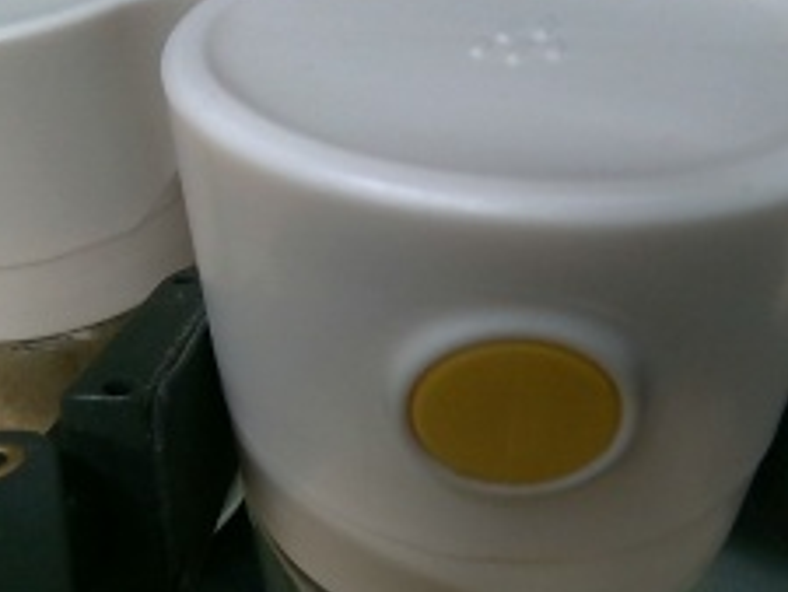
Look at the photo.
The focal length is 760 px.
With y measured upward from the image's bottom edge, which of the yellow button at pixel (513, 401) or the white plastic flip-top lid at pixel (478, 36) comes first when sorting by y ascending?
the yellow button
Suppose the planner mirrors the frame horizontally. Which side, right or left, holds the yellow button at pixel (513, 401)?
left
